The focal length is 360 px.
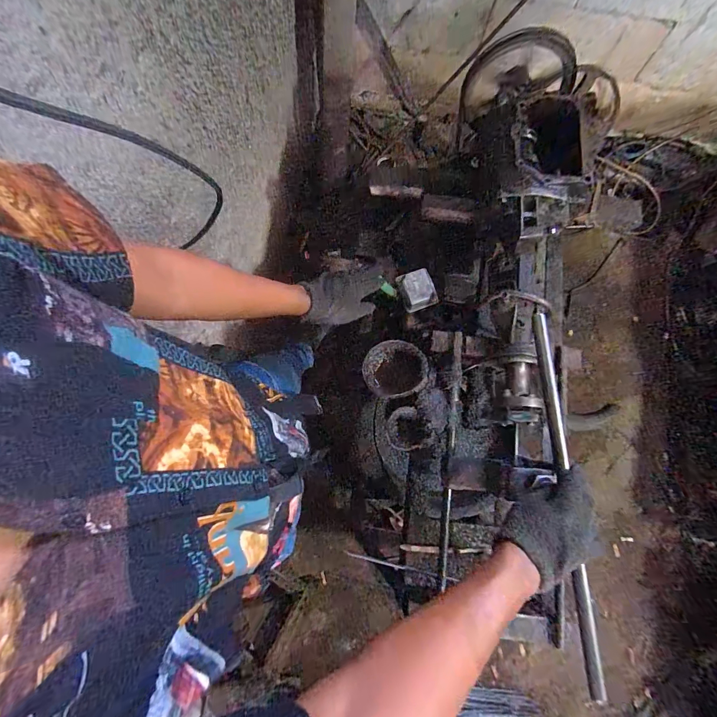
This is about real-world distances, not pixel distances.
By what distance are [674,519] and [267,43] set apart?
79.40 inches

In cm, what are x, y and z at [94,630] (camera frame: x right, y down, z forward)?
(-13.1, 13.5, 18.0)

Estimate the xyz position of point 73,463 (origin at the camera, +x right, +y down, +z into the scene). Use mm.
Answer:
(-149, 55, 190)

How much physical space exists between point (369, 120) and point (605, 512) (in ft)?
6.172

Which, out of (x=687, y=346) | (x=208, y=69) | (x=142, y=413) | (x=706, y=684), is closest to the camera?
(x=142, y=413)

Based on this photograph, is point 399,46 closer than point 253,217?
No

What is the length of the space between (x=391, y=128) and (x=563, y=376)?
4.787 feet

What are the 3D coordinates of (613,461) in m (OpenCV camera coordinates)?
(0.960, 0.389, 1.364)

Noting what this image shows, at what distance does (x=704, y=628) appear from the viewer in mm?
1162

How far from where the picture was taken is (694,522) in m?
1.254

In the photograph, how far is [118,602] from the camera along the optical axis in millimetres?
198

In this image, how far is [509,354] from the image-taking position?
2.129 feet

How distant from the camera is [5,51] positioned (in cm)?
41.9

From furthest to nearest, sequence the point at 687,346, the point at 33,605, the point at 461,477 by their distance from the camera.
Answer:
the point at 687,346 → the point at 461,477 → the point at 33,605

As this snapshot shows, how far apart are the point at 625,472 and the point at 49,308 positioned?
5.559 feet

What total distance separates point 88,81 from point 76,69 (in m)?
0.017

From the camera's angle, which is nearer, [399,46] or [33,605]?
[33,605]

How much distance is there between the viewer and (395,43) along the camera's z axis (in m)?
1.308

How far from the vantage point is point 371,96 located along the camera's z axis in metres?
1.543

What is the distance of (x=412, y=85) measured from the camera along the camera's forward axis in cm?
145.9

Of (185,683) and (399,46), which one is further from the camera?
(399,46)

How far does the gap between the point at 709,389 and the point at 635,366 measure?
0.233m

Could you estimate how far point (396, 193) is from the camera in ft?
2.881
